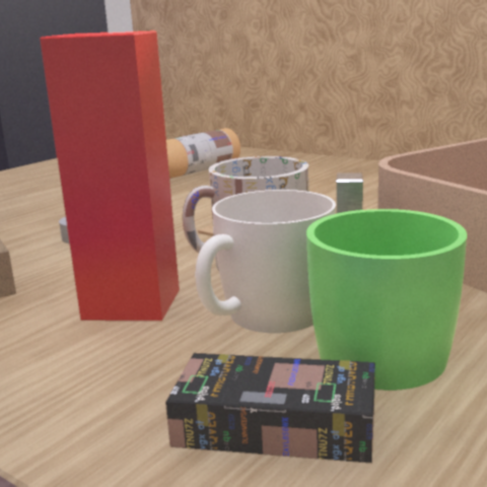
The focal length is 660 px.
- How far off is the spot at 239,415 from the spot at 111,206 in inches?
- Approximately 8in.
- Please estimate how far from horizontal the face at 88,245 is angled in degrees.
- Approximately 90°.
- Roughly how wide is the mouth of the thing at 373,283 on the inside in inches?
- Approximately 3in.
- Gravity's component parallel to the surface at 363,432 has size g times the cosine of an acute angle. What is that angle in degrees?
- Approximately 0°.
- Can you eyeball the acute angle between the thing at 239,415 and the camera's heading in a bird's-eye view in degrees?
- Approximately 77°.
